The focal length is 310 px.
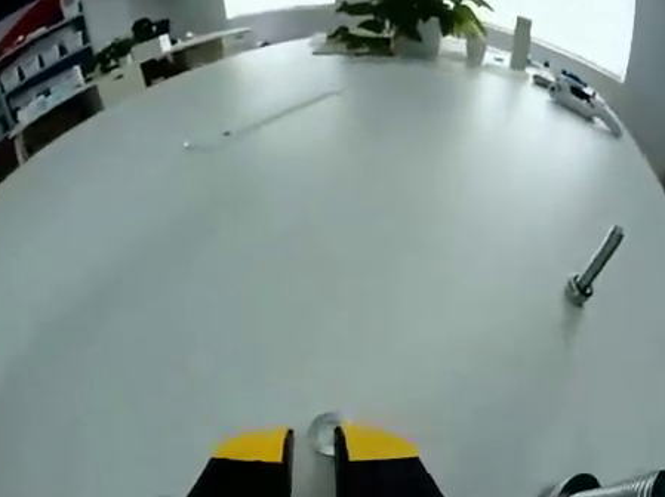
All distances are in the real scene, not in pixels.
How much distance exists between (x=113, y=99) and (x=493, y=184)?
2.698 meters

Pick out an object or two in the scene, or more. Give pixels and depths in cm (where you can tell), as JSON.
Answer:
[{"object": "washer", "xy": [326, 435]}, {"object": "thinner bolt", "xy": [594, 265]}, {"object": "wide white table", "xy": [304, 240], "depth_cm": 20.4}]

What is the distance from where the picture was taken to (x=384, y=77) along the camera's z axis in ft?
1.701

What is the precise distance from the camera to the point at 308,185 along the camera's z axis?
25.0cm

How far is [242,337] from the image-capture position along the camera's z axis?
0.502ft

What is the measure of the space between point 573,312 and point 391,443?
162 mm

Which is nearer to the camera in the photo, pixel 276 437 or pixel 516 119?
pixel 276 437

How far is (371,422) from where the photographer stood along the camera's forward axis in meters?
0.122

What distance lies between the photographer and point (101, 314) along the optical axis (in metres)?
0.163

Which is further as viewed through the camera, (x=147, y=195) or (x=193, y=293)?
(x=147, y=195)

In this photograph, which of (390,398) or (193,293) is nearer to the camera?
(390,398)

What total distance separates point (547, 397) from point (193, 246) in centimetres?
23.9

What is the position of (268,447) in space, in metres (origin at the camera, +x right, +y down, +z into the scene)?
(-0.019, 0.062, 0.083)

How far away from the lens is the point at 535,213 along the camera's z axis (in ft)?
0.751

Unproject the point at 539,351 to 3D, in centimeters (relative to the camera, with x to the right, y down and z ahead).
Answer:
(11.8, 5.3, 14.2)

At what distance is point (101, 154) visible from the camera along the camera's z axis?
14.28 inches

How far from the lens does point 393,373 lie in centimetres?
13.9

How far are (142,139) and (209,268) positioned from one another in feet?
1.031
